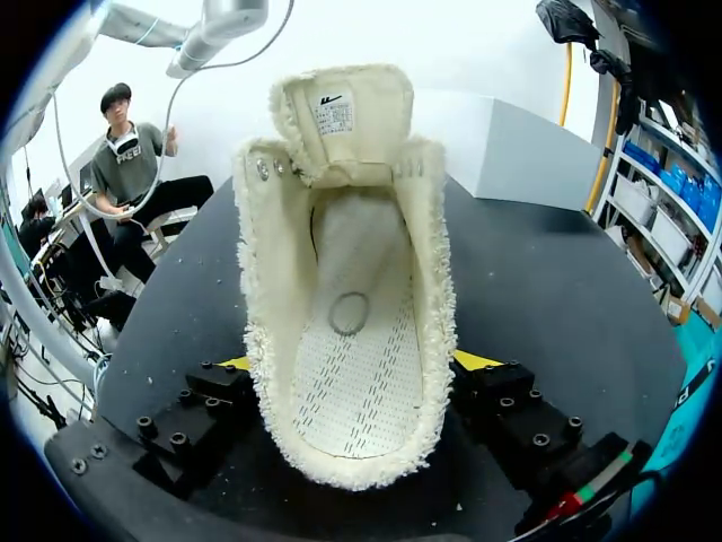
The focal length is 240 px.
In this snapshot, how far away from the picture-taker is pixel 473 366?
84 mm

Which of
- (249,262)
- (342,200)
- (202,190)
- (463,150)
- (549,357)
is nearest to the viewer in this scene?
(249,262)

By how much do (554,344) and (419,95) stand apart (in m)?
0.51

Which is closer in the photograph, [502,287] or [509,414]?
[509,414]

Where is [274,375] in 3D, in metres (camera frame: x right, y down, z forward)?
(-0.031, 0.037, 0.073)

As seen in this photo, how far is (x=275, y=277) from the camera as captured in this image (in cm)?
9.6

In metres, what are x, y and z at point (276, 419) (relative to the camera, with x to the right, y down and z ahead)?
(-0.029, 0.051, 0.066)

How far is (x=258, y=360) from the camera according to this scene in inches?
2.67

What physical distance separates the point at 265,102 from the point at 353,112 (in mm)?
1405

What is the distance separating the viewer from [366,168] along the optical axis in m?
0.16

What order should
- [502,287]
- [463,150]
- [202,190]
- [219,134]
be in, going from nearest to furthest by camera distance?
[502,287]
[463,150]
[202,190]
[219,134]

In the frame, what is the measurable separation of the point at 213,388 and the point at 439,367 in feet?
0.26

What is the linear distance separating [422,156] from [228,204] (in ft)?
0.86

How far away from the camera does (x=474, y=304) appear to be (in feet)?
0.50

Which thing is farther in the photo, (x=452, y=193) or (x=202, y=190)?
(x=202, y=190)

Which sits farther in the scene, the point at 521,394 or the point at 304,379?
the point at 304,379

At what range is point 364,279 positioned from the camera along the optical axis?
0.15 m

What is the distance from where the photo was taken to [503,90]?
3.393ft

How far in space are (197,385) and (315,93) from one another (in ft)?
0.55

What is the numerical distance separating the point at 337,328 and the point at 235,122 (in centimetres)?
156.7

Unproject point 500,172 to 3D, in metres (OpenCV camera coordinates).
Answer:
(0.184, -0.129, 0.262)

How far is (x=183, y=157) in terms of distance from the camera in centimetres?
117.6

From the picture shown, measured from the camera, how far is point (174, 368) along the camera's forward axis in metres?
0.10
